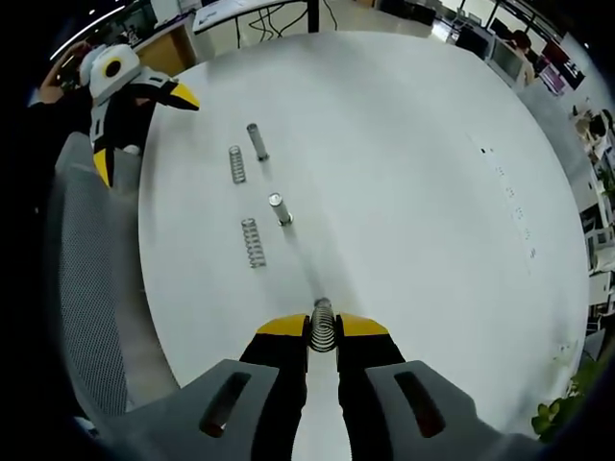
What distance separates the spot at pixel (267, 248) from the camera in cm?
Answer: 21.3 cm
What depth would a depth sensor at the camera report for the spot at pixel (310, 234) in cm?
Answer: 21.8 cm
Which sits further from the lens, the spot at pixel (356, 128) or the spot at pixel (299, 270)?
Answer: the spot at pixel (356, 128)
How long would a straight line from the spot at pixel (356, 128) to the spot at pixel (267, 248) be in cm?
Answer: 20.1 cm
Give me the direct distance from the spot at pixel (174, 318) to the spot at pixel (299, 270). (in cm)
Answer: 17.3 cm
